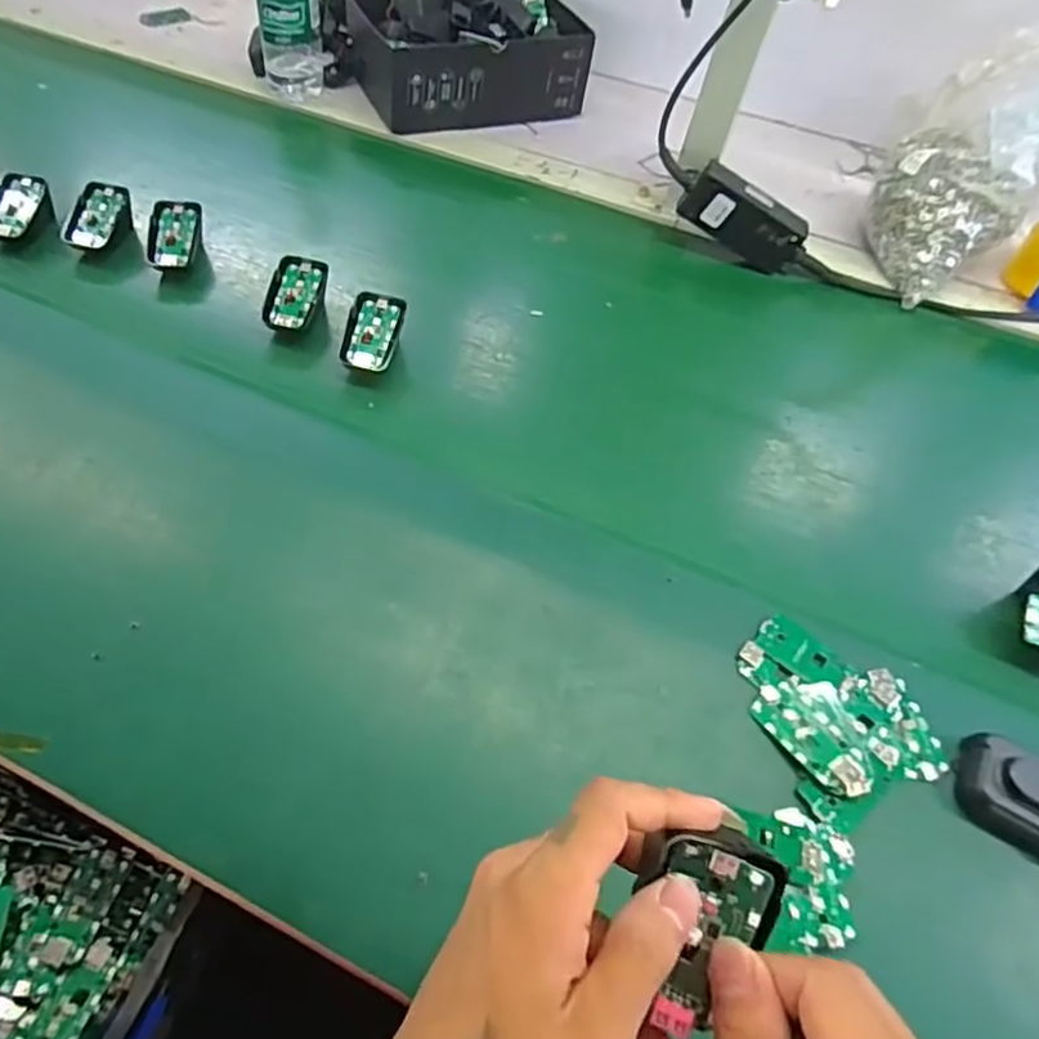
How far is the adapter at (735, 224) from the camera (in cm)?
70.5
